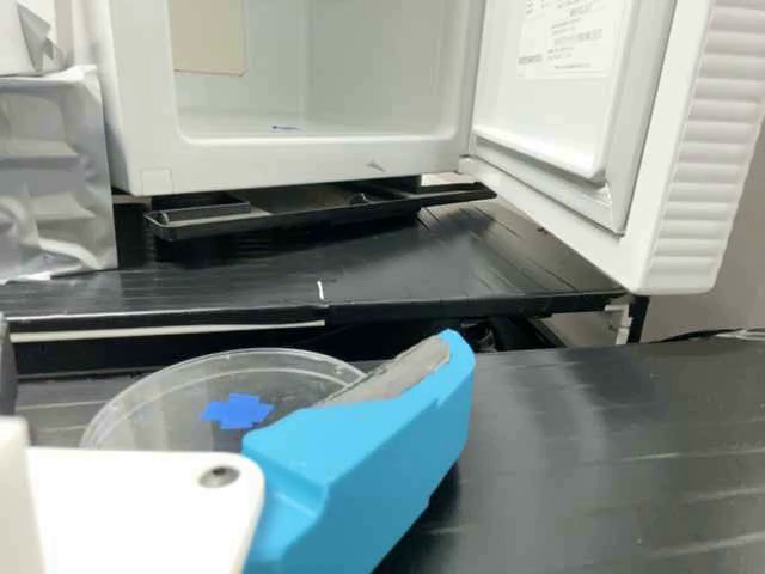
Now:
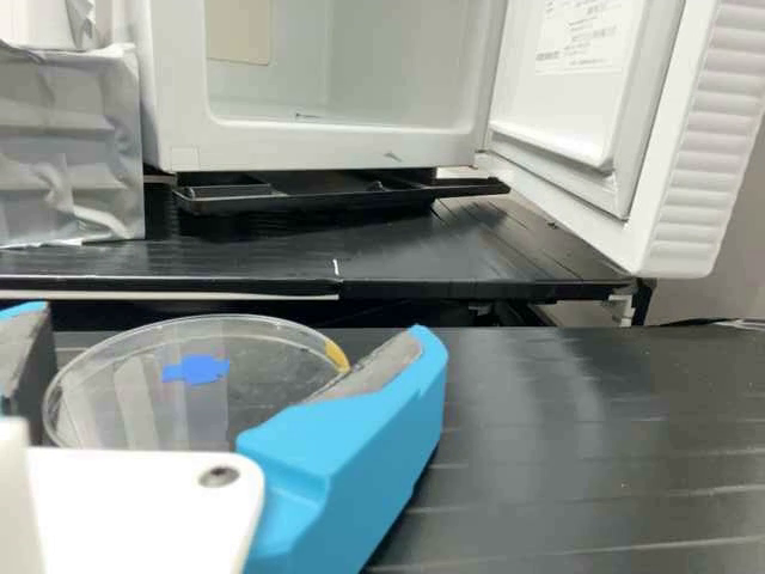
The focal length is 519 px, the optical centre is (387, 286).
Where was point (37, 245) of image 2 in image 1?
[3, 283]
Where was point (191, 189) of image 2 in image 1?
[165, 214]
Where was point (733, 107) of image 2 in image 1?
[731, 114]
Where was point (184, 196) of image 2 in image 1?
[157, 222]
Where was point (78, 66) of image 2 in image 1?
[35, 91]
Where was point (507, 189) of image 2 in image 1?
[493, 194]
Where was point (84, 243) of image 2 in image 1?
[52, 277]
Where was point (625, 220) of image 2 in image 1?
[621, 235]
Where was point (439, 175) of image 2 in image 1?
[423, 182]
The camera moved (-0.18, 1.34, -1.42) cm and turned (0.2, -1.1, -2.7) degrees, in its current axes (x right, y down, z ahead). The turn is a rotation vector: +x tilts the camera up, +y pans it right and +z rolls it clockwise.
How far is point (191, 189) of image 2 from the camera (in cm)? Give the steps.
Same point in image 1: (165, 214)
Lens distortion: small
With the camera's turn undone = (165, 214) rotated by (-0.2, 1.1, 2.7) degrees = (180, 206)
Shift in y = 206 - 189 = 17 px
Pixels from centre = 206 - 286 = -80 px
Depth = (focal length * move down - pixels from centre * move ahead) / shift = (519 * 1.34 - (-80) * (-1.42)) / 17 = (695.46 - 113.6) / 17 = 581.86 / 17 = 34.2 cm
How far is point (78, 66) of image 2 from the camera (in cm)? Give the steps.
Same point in image 1: (35, 91)
Lens distortion: small
With the camera's turn undone = (35, 91) rotated by (-0.2, 1.1, 2.7) degrees = (59, 80)
Shift in x = 59 - 78 = -19 px
Pixels from centre = 59 - 387 = -328 px
Depth = (focal length * move right - pixels from centre * move ahead) / shift = (519 * (-0.18) - (-328) * (-1.42)) / (-19) = (-93.42 - 465.76) / (-19) = -559.18 / (-19) = 29.4 cm
